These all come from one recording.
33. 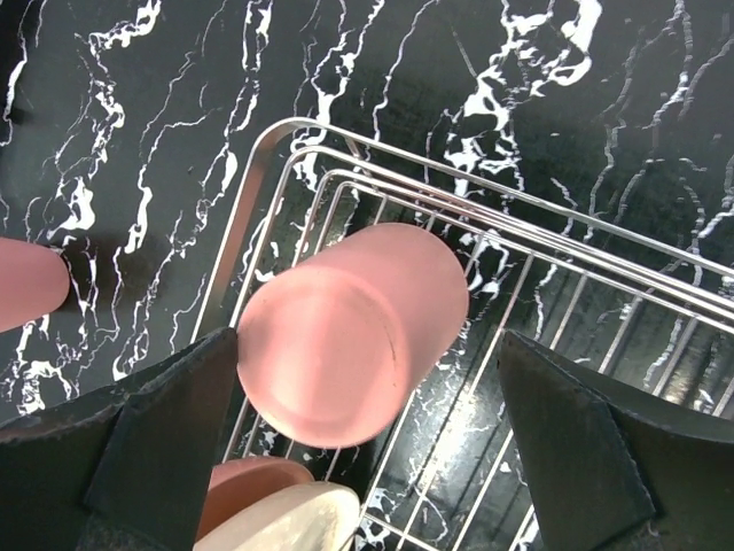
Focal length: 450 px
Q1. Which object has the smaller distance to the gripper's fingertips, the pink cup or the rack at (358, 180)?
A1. the rack

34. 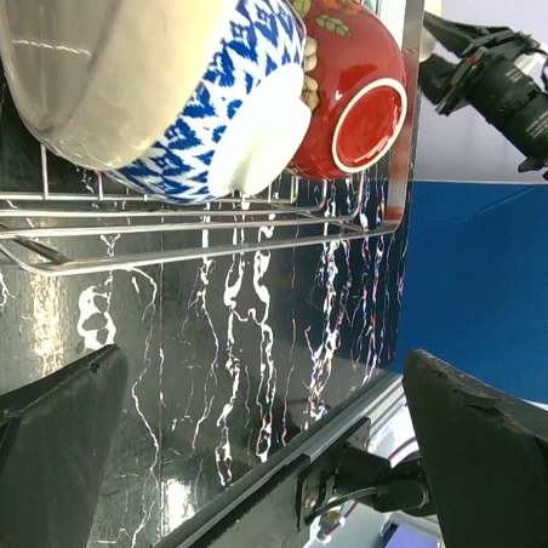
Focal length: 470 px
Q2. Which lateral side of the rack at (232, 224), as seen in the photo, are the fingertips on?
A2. right

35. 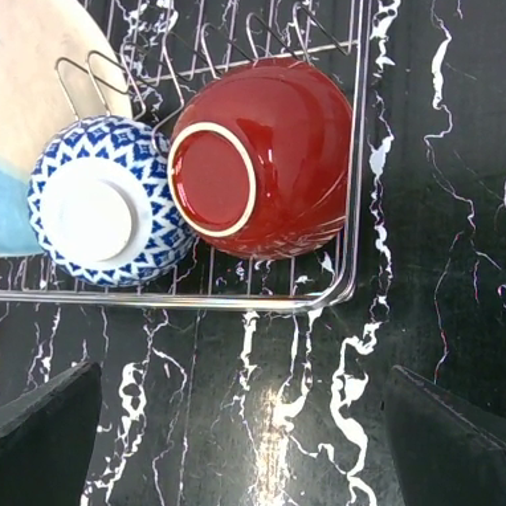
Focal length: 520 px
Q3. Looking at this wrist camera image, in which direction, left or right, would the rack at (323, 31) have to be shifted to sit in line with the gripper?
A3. left

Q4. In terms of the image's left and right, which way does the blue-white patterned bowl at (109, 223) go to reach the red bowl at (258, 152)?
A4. right

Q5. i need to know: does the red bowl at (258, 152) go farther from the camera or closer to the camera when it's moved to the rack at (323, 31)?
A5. farther

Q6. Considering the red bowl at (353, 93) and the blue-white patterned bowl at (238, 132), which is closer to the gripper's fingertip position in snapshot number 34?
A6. the blue-white patterned bowl

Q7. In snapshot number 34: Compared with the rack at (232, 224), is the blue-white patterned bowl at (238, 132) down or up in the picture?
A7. up

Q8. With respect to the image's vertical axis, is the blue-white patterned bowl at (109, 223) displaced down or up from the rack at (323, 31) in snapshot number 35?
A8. down

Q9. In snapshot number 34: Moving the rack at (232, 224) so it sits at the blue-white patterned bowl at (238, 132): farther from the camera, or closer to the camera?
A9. closer

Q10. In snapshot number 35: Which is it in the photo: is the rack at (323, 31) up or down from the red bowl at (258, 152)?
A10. up

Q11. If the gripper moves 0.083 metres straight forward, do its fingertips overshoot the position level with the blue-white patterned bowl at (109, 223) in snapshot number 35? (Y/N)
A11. N

